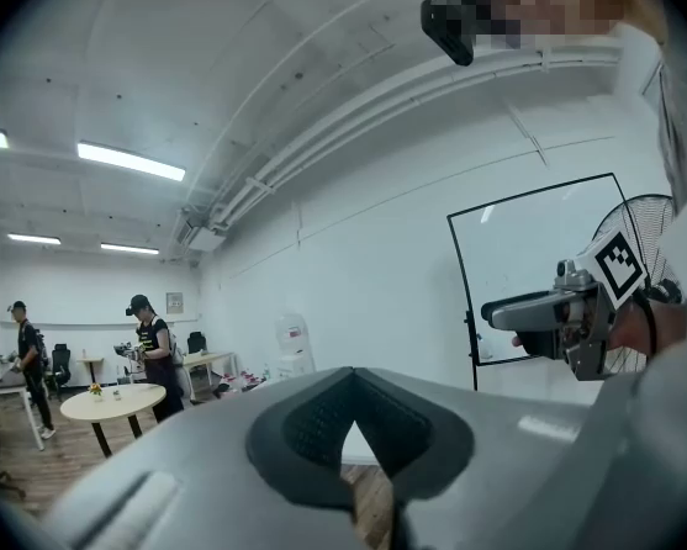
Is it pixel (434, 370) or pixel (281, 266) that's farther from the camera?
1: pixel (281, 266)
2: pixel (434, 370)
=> 1: pixel (281, 266)
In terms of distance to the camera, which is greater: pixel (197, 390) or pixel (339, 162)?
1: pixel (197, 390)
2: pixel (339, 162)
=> 1: pixel (197, 390)
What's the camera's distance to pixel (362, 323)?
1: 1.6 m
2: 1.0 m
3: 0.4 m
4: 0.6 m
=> 1: 1.6 m
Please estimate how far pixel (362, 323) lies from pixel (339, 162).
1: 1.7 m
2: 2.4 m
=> 1: 1.7 m
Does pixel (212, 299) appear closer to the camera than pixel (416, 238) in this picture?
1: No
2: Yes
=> 1: No
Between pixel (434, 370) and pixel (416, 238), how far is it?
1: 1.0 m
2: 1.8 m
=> 1: 1.0 m
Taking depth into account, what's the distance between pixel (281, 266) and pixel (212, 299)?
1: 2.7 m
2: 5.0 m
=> 1: 2.7 m
